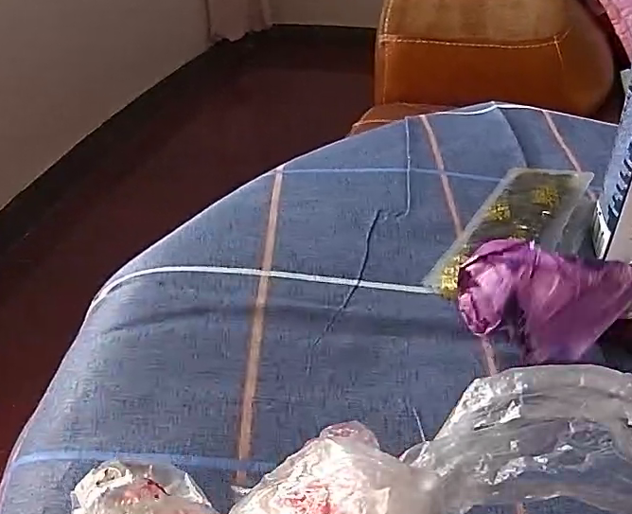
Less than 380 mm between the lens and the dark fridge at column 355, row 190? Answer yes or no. The camera can't see the dark fridge from here.
Locate a round tabletop and estimate the distance from the camera (mm). column 307, row 300, 238 mm
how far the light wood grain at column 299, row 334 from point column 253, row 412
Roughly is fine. No light wood grain in view, so I can't say.
